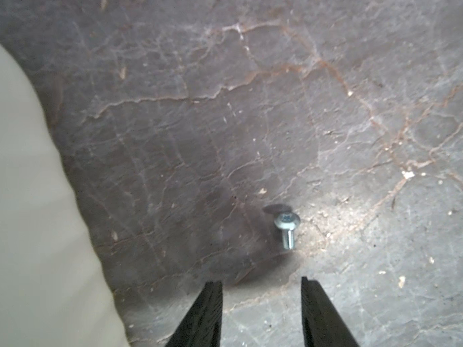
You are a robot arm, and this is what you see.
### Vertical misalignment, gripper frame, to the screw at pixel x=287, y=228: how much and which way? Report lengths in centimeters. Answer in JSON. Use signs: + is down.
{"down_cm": -1.5}

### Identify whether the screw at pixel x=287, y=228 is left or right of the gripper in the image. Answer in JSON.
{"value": "right"}

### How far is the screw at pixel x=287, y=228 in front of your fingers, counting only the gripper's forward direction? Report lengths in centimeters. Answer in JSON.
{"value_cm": 2.2}

